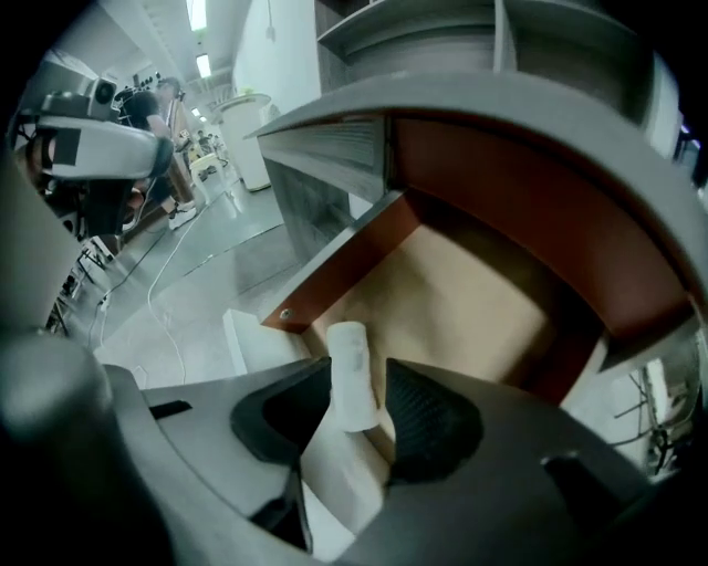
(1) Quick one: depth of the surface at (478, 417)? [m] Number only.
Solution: 0.037
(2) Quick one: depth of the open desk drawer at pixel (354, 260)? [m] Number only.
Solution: 0.157
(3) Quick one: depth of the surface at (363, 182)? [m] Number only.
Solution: 0.162
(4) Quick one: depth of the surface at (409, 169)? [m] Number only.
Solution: 0.118
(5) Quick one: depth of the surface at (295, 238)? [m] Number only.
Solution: 0.801
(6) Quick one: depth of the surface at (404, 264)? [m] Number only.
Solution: 0.164
